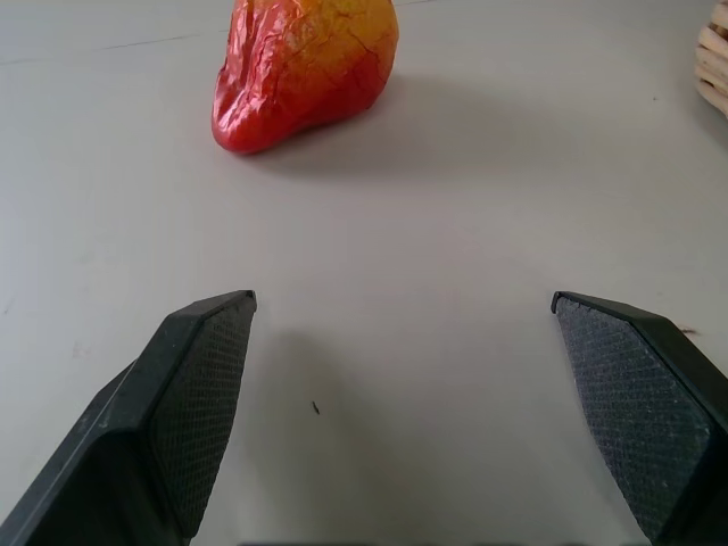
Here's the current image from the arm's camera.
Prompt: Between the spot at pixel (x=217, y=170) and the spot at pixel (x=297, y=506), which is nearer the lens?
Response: the spot at pixel (x=297, y=506)

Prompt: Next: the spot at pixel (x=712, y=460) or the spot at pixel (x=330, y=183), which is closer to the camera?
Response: the spot at pixel (x=712, y=460)

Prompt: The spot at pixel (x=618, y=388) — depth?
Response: 7.7 centimetres

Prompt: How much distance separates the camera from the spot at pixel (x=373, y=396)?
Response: 10.2 centimetres

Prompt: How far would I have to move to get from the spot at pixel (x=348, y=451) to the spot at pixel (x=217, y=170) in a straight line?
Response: 11.0 centimetres

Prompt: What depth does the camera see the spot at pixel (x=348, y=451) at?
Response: 9.5 centimetres

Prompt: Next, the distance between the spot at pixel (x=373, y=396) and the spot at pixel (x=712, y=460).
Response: 6.2 centimetres

